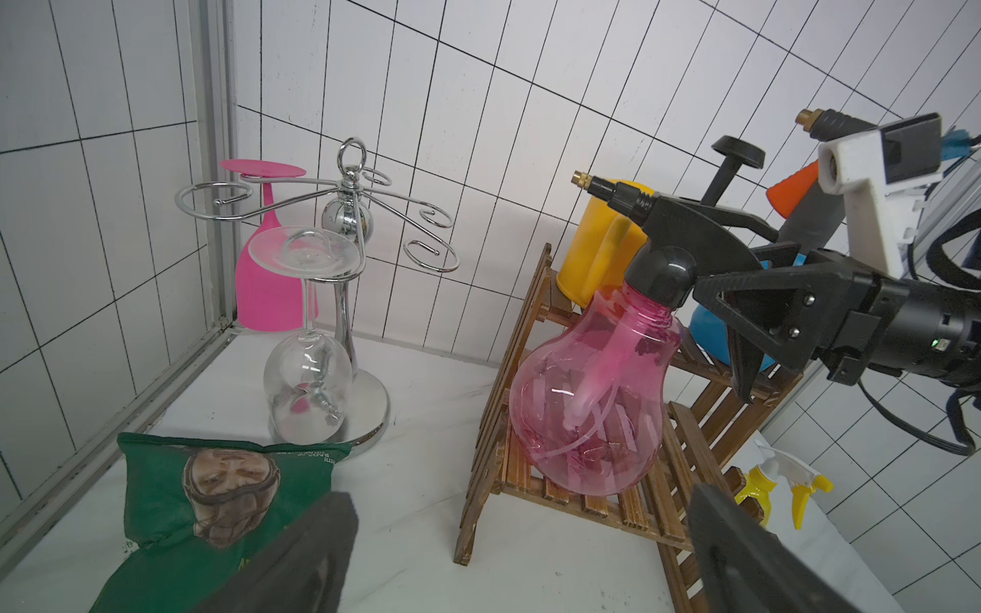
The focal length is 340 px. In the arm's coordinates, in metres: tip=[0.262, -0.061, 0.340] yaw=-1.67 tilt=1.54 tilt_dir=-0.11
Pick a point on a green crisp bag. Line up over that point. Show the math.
Green crisp bag: at (212, 494)
Going straight down, the gripper lands: below the image
Offset right in the image ≈ -0.172 m
Offset up in the image ≈ 0.127 m
Image right, in the arm's axes = (cos(yaw), sin(yaw)) = (cos(-1.67), sin(-1.67)) = (-0.099, -0.995)
Image up, in the arm's axes = (-sin(yaw), cos(yaw)) = (0.995, -0.099)
Move = offset right · image right + offset up · image up = -0.172 · (-0.099, -0.995) + 0.127 · (0.995, -0.099) = (0.143, 0.159) m
Target = tip + move = (0.262, -0.061) + (0.143, 0.159) = (0.405, 0.098) m
Length of the move = √(0.143² + 0.159²) = 0.214 m
Already lined up (within 0.02 m)? 0.214 ≥ 0.02, so no
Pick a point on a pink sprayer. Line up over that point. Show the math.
Pink sprayer: at (587, 401)
Going straight down, the gripper lands: below the image
Offset right in the image ≈ 0.100 m
Offset up in the image ≈ 0.153 m
Image right, in the arm's axes = (cos(yaw), sin(yaw)) = (cos(-1.67), sin(-1.67)) = (-0.099, -0.995)
Image up, in the arm's axes = (-sin(yaw), cos(yaw)) = (0.995, -0.099)
Move = offset right · image right + offset up · image up = 0.100 · (-0.099, -0.995) + 0.153 · (0.995, -0.099) = (0.142, -0.115) m
Target = tip + move = (0.262, -0.061) + (0.142, -0.115) = (0.404, -0.176) m
Length of the move = √(0.142² + (-0.115)²) = 0.183 m
Already lined up (within 0.02 m)? 0.183 ≥ 0.02, so no
